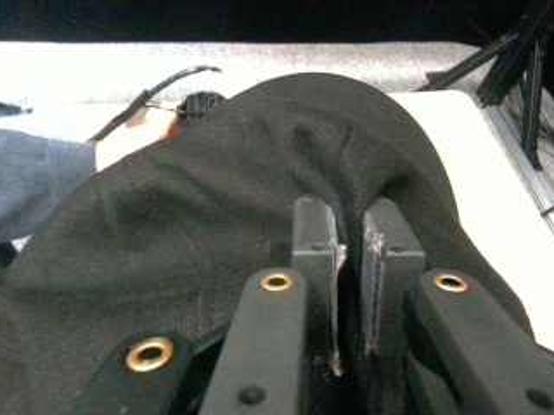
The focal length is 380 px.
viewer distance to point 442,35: 139.5 cm
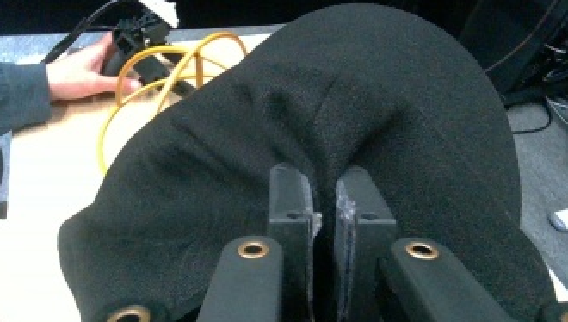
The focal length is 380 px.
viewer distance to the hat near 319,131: 11.2 cm
